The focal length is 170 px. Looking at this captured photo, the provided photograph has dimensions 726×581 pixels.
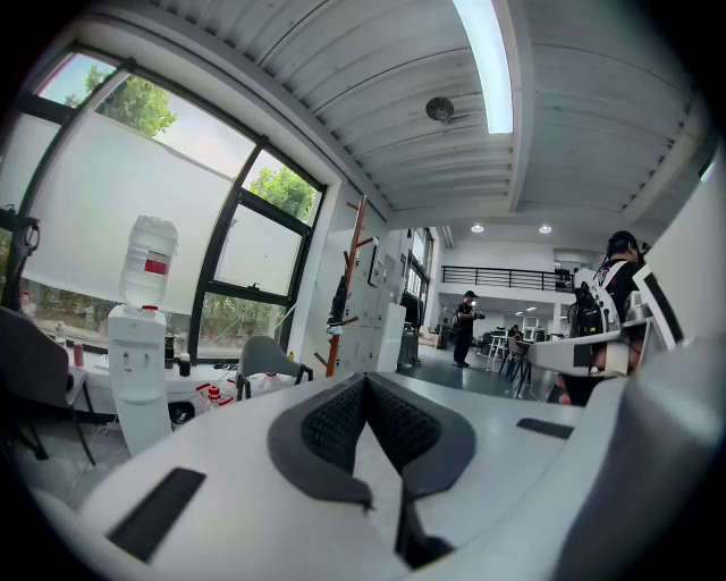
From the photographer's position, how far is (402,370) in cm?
248.6

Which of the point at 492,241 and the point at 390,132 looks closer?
the point at 390,132

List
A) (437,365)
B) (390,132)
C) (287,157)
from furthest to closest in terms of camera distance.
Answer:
(437,365) > (287,157) > (390,132)

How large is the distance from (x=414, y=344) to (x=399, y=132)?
10.672 feet

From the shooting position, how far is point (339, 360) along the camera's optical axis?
1419 mm

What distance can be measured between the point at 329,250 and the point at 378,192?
136.3 cm

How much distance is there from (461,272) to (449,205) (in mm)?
4792

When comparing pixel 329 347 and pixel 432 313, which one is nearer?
pixel 329 347

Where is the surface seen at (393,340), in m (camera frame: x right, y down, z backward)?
(0.410, 0.681, -2.239)

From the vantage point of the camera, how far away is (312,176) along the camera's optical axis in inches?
70.76

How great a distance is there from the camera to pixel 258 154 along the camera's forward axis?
47.81 inches

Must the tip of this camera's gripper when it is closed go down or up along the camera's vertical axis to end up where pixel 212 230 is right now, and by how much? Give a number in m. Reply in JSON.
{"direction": "up", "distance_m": 0.528}

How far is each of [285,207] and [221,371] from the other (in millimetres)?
1661

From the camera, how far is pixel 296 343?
5.375 feet

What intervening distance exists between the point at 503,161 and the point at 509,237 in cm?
557.0

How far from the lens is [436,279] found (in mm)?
5972

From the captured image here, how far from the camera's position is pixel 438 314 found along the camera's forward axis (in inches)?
247.60

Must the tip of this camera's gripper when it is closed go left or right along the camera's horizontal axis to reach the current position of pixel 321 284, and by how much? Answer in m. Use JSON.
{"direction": "left", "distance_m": 0.400}

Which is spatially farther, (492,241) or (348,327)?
(492,241)

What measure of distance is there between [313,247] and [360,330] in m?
1.011

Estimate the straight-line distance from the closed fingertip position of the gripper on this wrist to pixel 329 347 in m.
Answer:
1.391

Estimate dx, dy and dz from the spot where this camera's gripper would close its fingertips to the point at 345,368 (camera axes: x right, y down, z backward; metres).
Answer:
(-0.168, 0.674, -1.408)

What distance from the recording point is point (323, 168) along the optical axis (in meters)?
1.655

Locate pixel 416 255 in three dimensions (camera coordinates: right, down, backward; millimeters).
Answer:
(1697, -1086, -5167)

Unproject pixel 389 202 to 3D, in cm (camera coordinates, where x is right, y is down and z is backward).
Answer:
(43.1, -140.7, -254.2)

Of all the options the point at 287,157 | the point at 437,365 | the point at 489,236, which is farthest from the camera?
the point at 489,236

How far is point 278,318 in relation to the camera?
170.7cm
